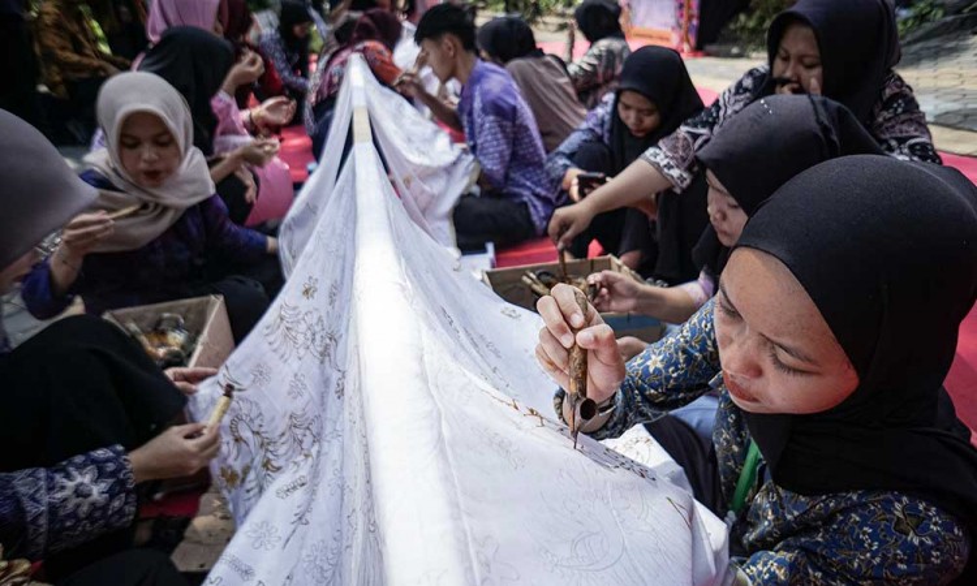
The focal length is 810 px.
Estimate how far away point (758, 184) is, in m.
1.23
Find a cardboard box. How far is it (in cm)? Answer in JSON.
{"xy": [575, 268], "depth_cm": 174.8}
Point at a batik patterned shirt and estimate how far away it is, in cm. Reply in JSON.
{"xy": [883, 128], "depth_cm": 152.8}
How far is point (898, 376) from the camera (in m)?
0.81
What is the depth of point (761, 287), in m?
0.78
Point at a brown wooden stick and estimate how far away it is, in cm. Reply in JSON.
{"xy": [579, 378], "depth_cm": 83.1}
